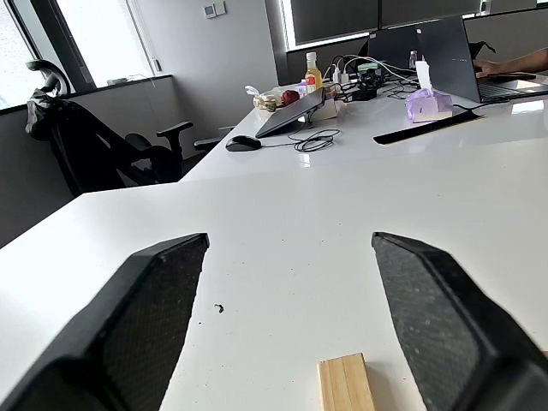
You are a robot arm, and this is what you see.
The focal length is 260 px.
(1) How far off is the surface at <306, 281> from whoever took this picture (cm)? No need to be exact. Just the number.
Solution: 29
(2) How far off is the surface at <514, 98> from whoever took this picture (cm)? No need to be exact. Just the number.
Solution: 72
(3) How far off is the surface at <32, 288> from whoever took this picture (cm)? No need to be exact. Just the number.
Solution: 36
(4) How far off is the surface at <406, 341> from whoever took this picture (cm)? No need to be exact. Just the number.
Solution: 7
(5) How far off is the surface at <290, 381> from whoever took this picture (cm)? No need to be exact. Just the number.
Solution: 20
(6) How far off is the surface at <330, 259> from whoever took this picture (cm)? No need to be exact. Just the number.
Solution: 32
